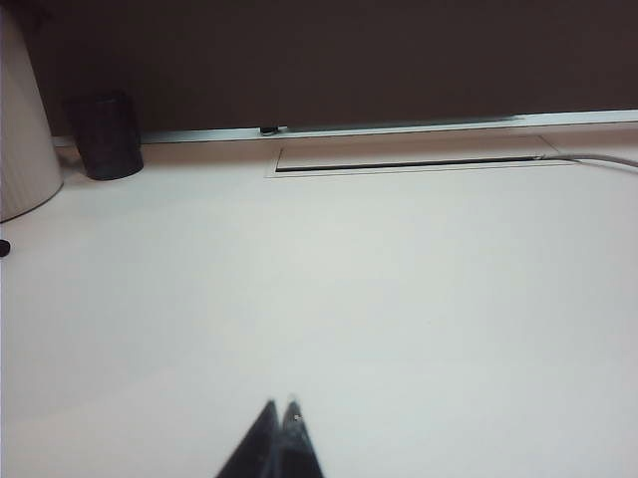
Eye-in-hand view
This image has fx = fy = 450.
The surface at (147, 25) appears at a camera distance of 578 millimeters.
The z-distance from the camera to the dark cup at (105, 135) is 550 millimeters.
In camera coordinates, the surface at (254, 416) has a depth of 249 millimeters.
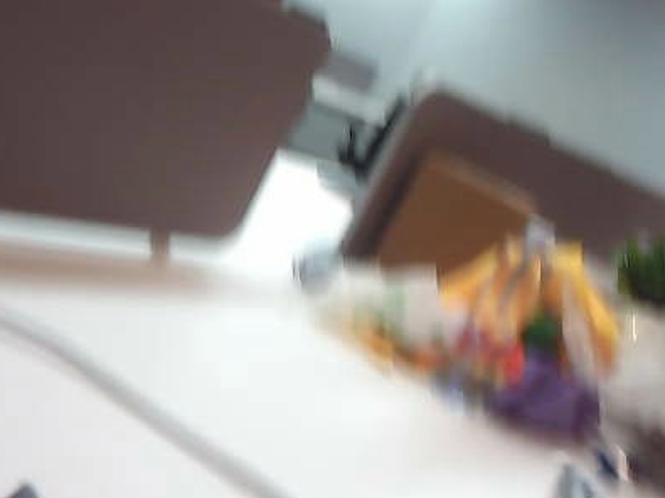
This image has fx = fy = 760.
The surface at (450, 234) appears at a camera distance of 979 millimeters.
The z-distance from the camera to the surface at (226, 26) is 738 millimeters.
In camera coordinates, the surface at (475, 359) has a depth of 837 millimeters.
